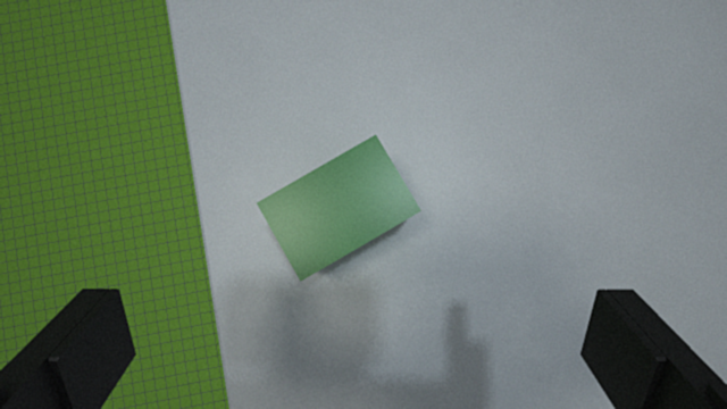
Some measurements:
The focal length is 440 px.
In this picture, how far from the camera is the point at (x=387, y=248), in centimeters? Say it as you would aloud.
twenty-two centimetres
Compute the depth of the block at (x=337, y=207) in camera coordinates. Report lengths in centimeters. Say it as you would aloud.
seventeen centimetres
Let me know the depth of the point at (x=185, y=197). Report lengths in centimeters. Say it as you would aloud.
ninety-four centimetres
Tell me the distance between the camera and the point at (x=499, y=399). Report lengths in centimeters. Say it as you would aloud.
twenty-two centimetres
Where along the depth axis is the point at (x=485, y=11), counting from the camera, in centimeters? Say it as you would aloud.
twenty-three centimetres
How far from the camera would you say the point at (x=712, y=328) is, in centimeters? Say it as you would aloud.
twenty-two centimetres
